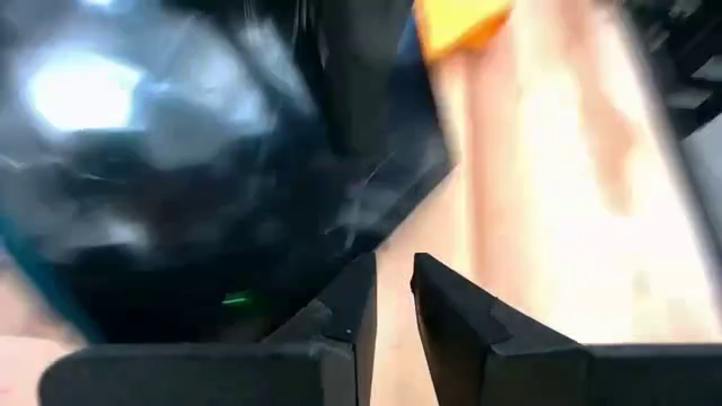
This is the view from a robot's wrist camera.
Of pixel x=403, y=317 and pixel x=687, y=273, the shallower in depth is pixel x=403, y=317.
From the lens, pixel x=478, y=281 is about 193mm away.
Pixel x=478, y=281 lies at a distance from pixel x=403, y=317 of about 46mm.
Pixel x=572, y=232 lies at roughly 212mm from the camera.
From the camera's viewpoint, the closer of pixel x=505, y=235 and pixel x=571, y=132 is pixel x=505, y=235.
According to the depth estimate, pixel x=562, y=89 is 263mm from the camera.
